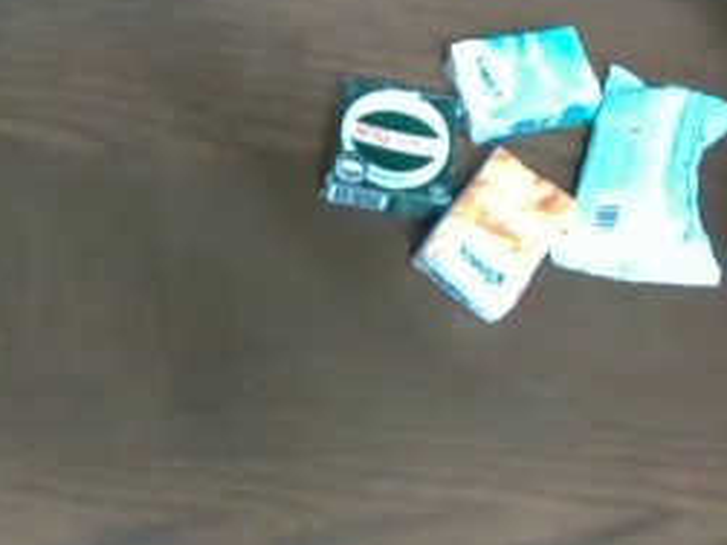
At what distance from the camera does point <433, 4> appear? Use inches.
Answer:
It's 21.4 in away.
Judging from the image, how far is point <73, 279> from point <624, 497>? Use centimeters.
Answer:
They're about 28.7 cm apart.
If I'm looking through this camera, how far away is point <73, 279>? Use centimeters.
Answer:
I'd say 45.4 cm.
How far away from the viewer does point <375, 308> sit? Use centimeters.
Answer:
Somewhere near 47.2 cm.
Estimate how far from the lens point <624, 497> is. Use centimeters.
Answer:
I'd estimate 45.8 cm.
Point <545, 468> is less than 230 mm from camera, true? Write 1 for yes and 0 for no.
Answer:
0
